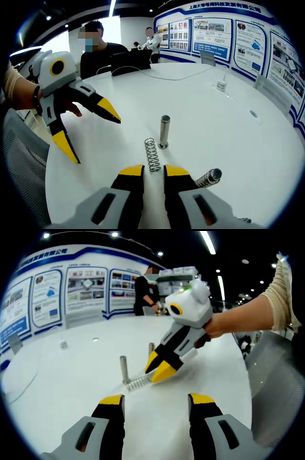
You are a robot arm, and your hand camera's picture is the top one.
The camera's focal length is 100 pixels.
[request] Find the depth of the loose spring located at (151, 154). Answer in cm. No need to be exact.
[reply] about 14 cm
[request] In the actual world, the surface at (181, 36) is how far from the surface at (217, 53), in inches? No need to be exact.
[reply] about 55 in
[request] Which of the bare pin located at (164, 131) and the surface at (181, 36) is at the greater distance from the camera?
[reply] the surface at (181, 36)
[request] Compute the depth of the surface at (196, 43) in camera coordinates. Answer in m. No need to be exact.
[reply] about 1.92 m
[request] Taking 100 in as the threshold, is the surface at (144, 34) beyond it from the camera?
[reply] yes
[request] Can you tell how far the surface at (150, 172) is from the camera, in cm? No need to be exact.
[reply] about 12 cm
